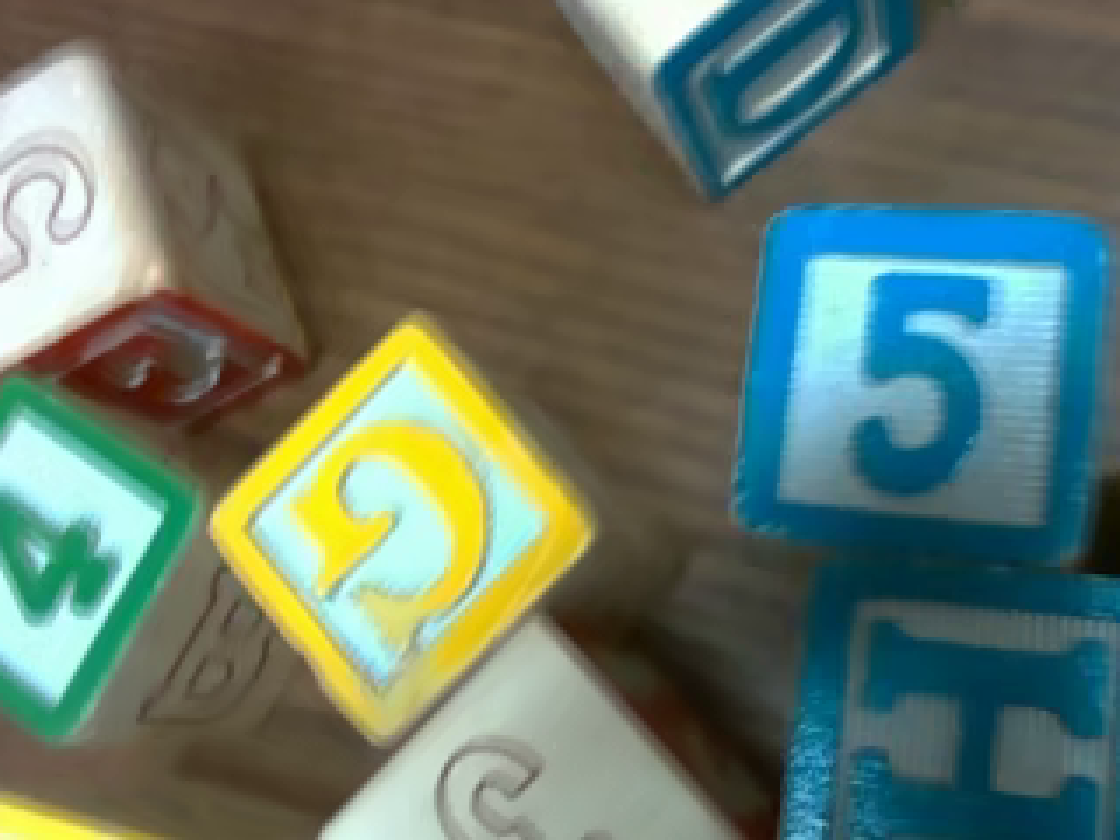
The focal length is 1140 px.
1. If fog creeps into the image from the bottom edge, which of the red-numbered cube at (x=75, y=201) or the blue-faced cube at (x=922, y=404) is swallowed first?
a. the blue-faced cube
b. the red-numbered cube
a
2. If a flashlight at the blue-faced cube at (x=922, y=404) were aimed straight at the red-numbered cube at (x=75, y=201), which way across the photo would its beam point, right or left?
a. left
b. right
a
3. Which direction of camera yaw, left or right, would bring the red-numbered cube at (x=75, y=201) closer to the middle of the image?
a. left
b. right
a
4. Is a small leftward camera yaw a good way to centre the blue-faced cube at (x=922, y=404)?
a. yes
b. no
b
